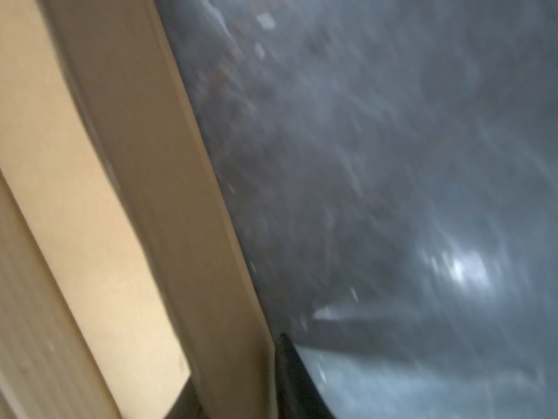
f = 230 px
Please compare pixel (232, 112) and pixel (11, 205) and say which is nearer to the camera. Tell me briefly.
For pixel (232, 112) versus pixel (11, 205), closer to the camera is pixel (232, 112).
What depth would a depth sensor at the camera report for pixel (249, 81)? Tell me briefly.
Relative to the camera, pixel (249, 81) sits at a depth of 7.8cm.
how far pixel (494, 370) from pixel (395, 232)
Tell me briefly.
Between pixel (494, 370) and pixel (395, 232), the distance is 5.0cm.
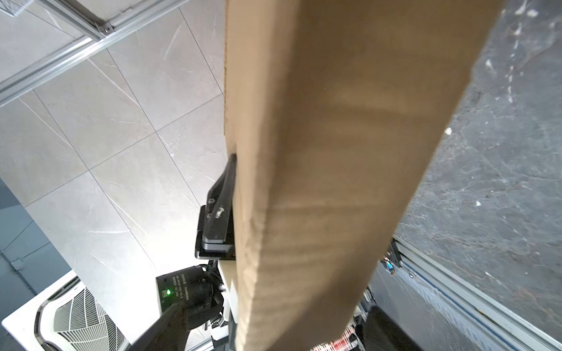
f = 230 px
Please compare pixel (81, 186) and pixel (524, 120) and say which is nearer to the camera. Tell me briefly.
For pixel (81, 186) versus pixel (524, 120), closer to the camera is pixel (524, 120).
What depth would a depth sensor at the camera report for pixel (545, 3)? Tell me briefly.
Relative to the camera, pixel (545, 3) sits at a depth of 12.4cm.
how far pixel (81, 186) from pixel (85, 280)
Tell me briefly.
Between pixel (81, 186) and pixel (85, 280), the distance is 31.5cm.
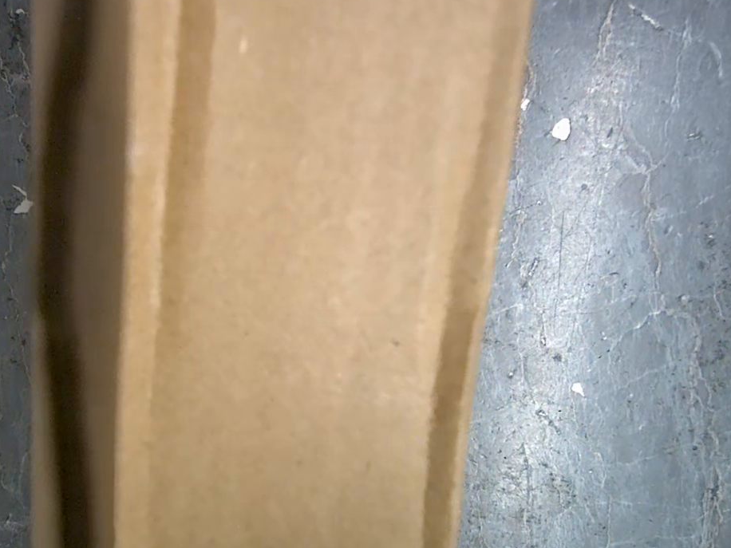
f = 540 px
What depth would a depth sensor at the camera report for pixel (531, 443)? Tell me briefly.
Relative to the camera, pixel (531, 443) sits at a depth of 24.7cm.
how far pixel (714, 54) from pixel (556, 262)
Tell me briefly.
Between pixel (714, 54) and pixel (556, 262), the distance is 8.8cm.
